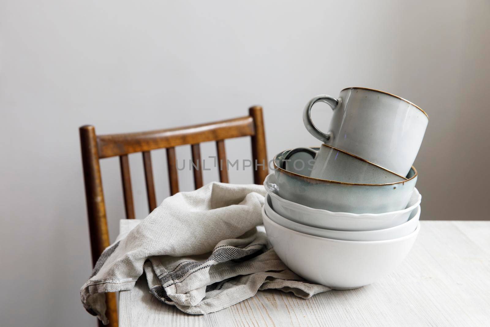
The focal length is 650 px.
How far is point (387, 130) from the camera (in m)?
0.680
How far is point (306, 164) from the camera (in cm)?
78.1
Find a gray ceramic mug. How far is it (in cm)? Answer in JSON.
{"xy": [372, 126], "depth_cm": 68.3}
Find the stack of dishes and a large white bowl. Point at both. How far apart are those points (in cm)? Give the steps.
Stack of dishes: pixel (349, 192), depth ≈ 66.5 cm
Large white bowl: pixel (337, 256), depth ≈ 68.3 cm
Gap in the image plane ≈ 6.9 cm
Depth gap = 68.3 − 66.5 = 1.8 cm
Total distance = √(gap in the image plane² + depth gap²) = √(6.9² + 1.8²) = 7.1 cm
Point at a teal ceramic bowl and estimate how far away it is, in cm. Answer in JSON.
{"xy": [342, 192], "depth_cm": 66.6}
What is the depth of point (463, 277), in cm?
77.5
